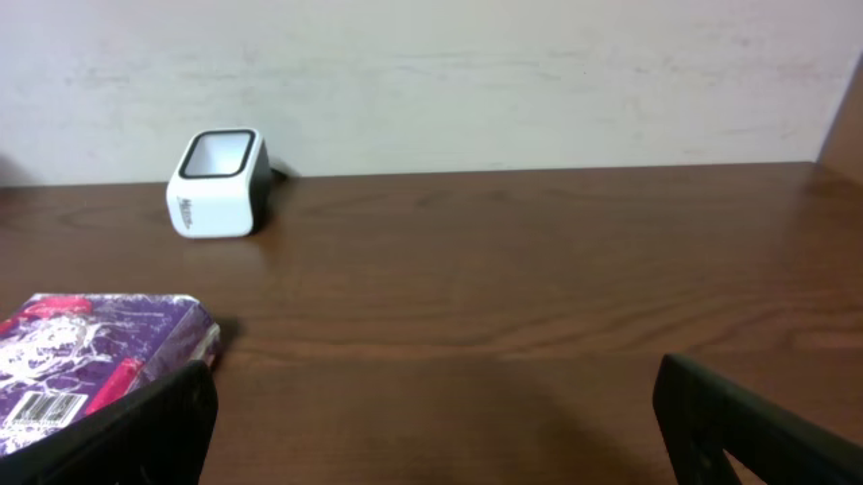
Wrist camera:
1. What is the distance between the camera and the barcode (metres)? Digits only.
0.223
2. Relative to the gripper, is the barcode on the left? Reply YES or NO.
YES
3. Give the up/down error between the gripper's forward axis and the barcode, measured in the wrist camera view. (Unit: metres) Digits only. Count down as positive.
0.101
